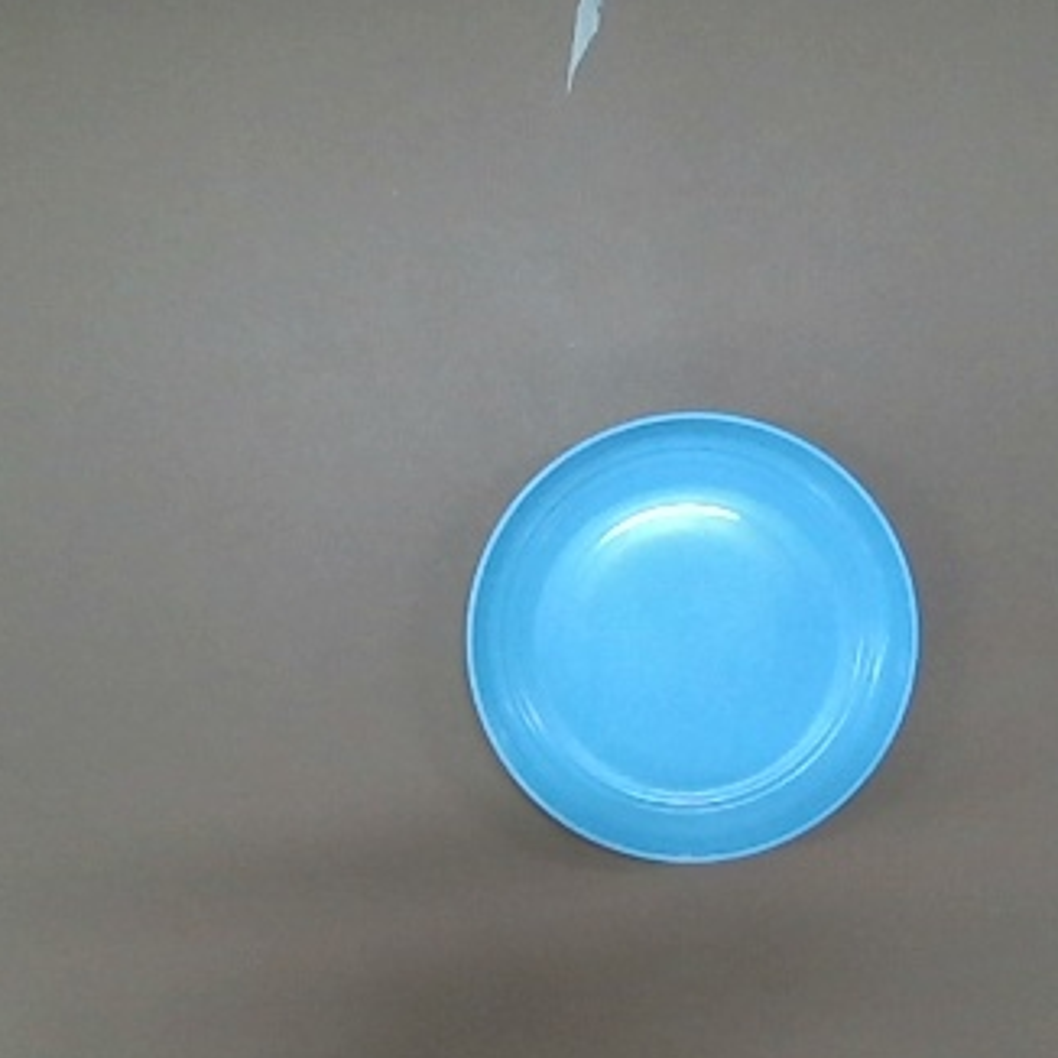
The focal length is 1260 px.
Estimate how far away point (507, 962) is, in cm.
58.8
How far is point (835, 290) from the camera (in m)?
0.559
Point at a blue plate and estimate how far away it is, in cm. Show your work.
Pixel: (699, 637)
Endpoints: (465, 637), (920, 637)
Apparent size = 920 - 465 = 455 px
True size: about 19.9 cm
Depth = focal length * true size / apparent size = 1260 * 19.9 / 455 = 55.1 cm
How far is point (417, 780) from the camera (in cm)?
57.9
